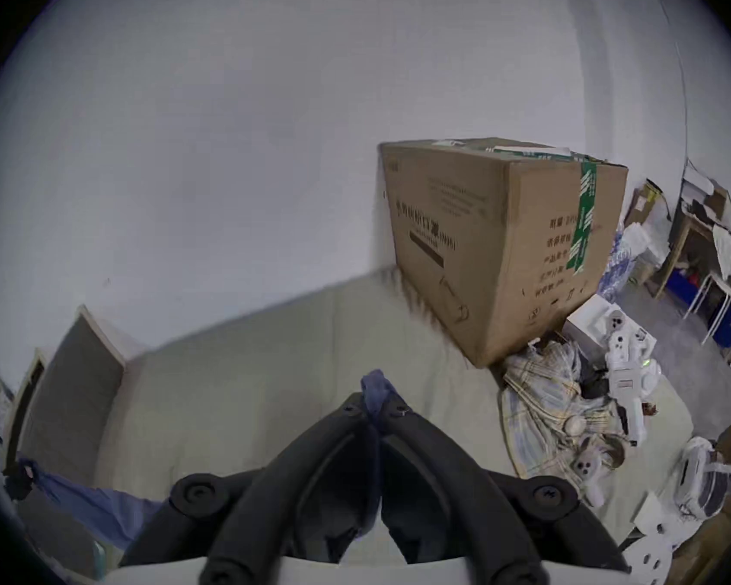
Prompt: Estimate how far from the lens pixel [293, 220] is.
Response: 823 millimetres

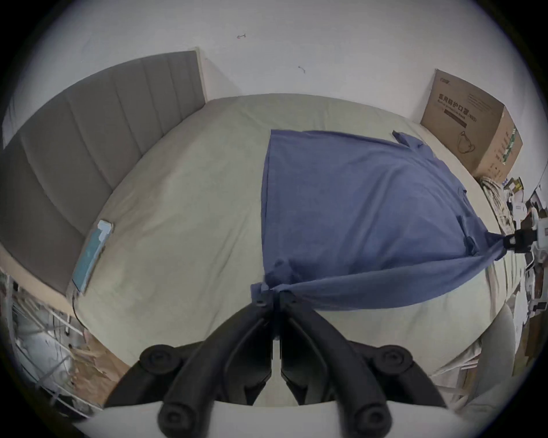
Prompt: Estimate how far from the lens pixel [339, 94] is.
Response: 749 millimetres

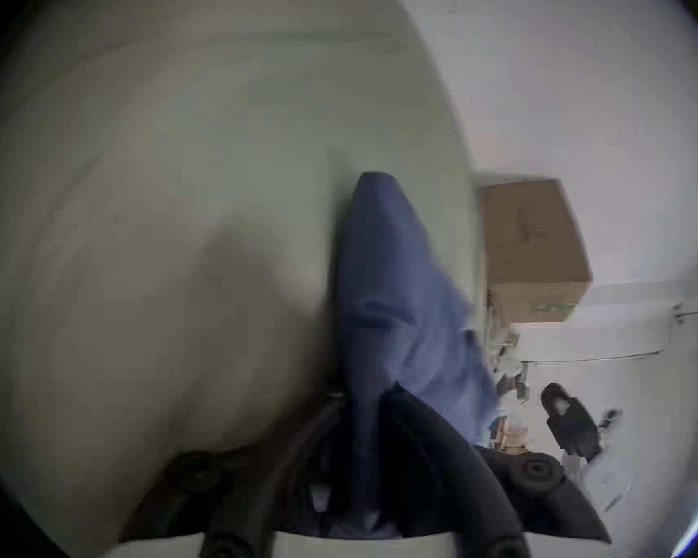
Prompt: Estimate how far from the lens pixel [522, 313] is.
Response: 972 millimetres

